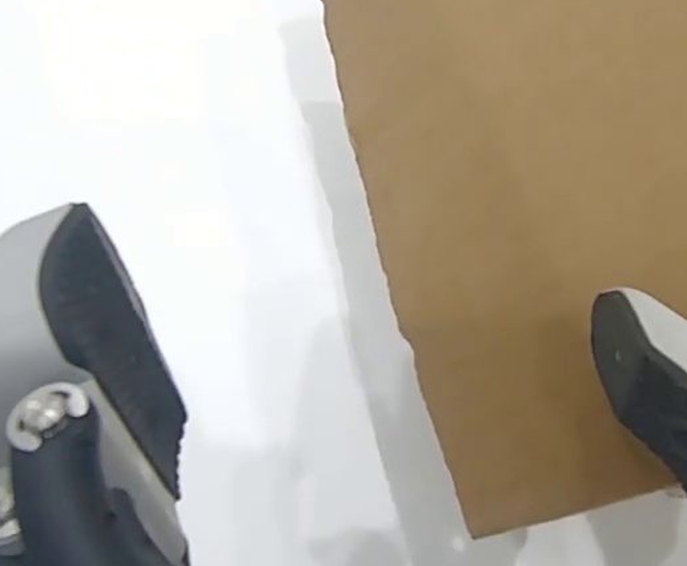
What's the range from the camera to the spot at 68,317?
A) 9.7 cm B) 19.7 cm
A
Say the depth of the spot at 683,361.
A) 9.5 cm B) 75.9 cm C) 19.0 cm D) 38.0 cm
A
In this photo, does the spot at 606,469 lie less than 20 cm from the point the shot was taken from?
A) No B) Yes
B
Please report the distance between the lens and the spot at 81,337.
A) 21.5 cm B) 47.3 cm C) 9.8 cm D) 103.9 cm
C
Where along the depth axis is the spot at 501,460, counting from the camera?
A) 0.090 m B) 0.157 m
B
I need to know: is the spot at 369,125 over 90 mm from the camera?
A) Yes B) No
A
